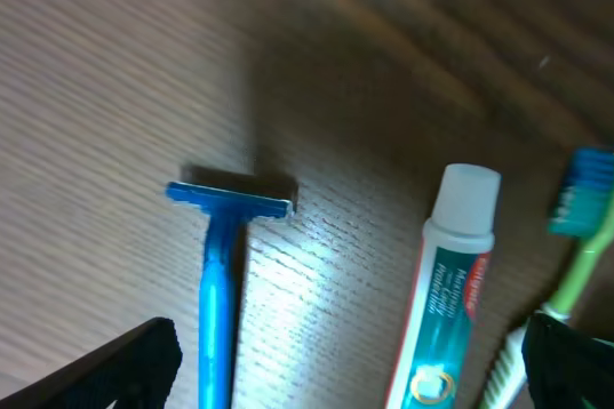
**From the wrist camera, does the blue razor at (232, 208) show up left or right of the gripper?**
Left for the blue razor at (232, 208).

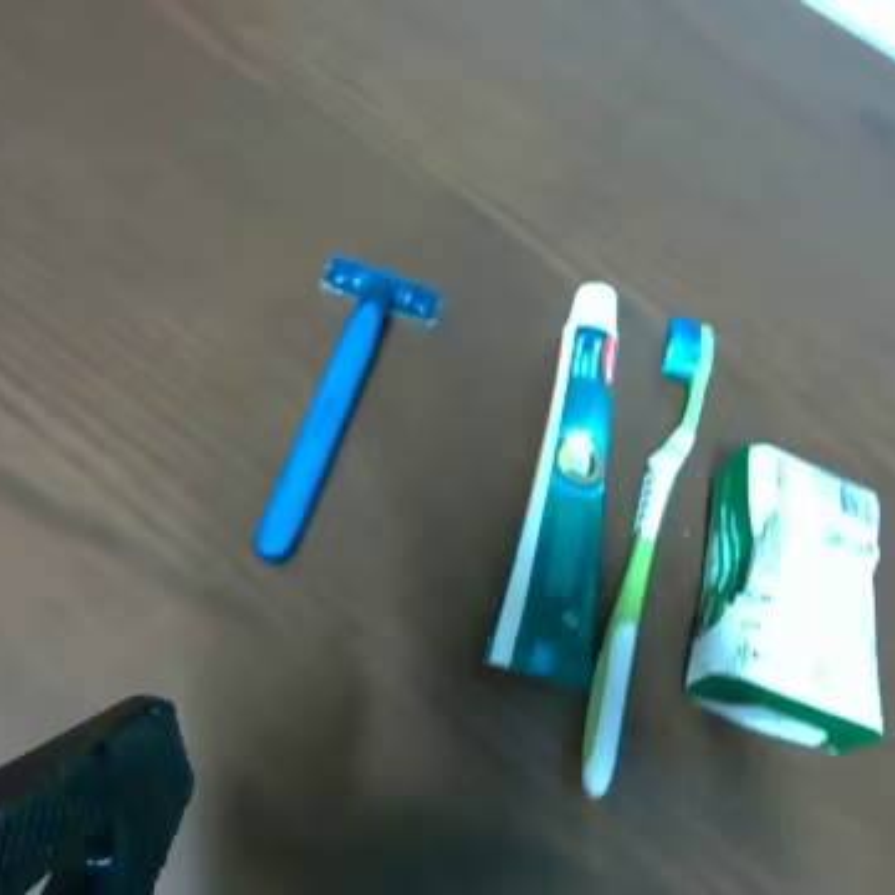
**From the wrist camera, does the green-white packet at (781, 670) show up left or right of the gripper?**
Right for the green-white packet at (781, 670).

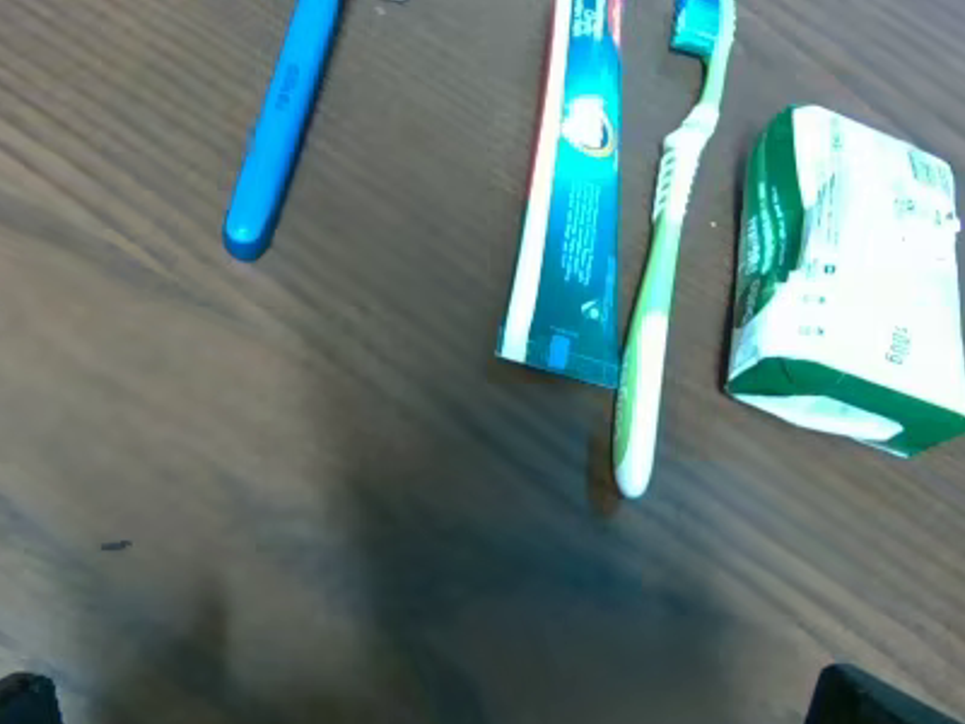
**From the wrist camera, does the toothbrush at (686, 146) show up left or right of the gripper?**
Right for the toothbrush at (686, 146).

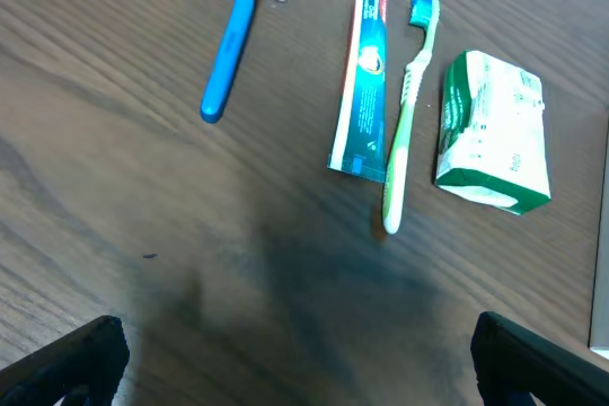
**From the wrist camera, does the toothbrush at (213, 95) show up left or right of the gripper?**
Left for the toothbrush at (213, 95).

